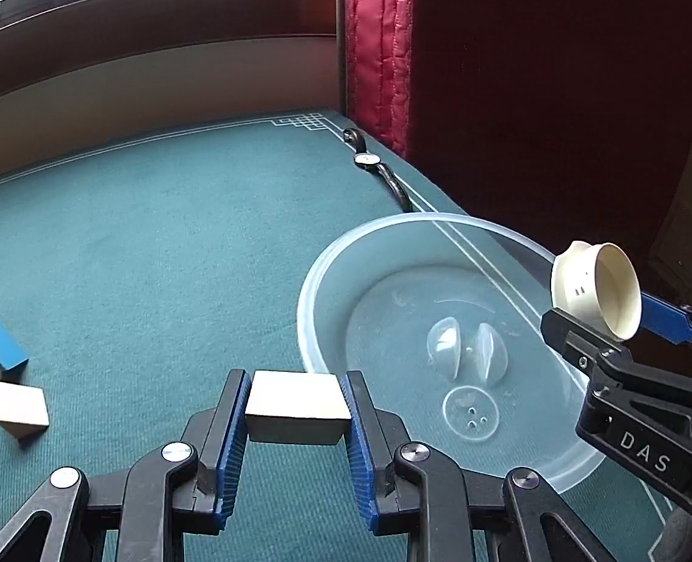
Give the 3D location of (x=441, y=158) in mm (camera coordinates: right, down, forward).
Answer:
(127, -157, 461)

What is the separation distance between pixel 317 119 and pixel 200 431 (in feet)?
1.760

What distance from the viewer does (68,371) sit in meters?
0.188

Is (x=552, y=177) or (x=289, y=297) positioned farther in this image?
(x=552, y=177)

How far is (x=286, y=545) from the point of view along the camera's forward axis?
14.4cm

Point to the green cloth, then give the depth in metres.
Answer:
[140, 248], 0.283 metres

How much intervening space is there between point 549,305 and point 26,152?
717 millimetres

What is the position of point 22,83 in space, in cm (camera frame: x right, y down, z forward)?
(-47.4, -30.8, 34.6)

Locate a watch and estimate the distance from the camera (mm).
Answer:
(366, 160), 426 mm

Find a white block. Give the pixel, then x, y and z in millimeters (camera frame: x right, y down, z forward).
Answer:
(297,406), at (-13, 34, 98)

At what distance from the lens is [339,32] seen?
47.4 cm

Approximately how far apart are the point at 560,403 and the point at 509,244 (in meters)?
0.138

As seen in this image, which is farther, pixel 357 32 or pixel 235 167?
pixel 357 32

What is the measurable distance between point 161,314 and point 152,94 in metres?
0.425

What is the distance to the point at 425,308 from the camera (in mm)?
268

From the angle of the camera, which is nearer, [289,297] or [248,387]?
[248,387]

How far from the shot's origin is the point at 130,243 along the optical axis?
28.5 cm

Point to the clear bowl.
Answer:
(475, 230)

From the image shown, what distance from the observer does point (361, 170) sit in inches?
16.39

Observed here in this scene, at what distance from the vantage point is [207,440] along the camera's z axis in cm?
7.7

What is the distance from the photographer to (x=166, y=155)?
418mm
